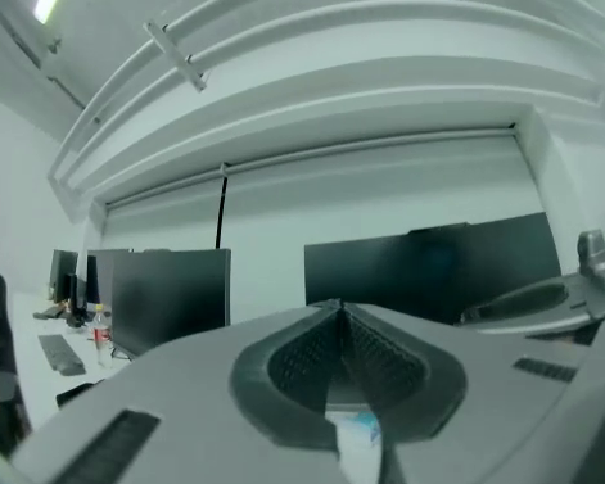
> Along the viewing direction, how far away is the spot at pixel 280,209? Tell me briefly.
About 96.3 cm from the camera.
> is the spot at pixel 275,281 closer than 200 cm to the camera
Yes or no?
yes
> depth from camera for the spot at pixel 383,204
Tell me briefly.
Roughly 79.5 cm.
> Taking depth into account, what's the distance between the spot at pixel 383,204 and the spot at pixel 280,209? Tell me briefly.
Best guess: 49.7 cm.
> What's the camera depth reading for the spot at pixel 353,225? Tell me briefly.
I'd estimate 82.7 cm.
